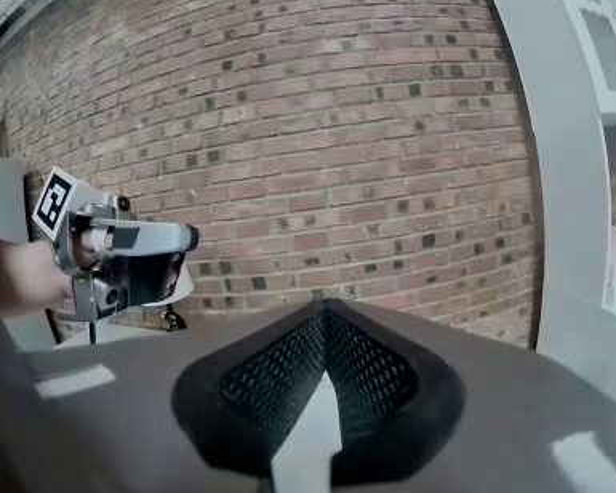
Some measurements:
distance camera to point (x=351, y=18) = 53.6 centimeters.
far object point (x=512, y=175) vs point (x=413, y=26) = Point (x=512, y=175).
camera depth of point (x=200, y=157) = 70.3 centimeters.
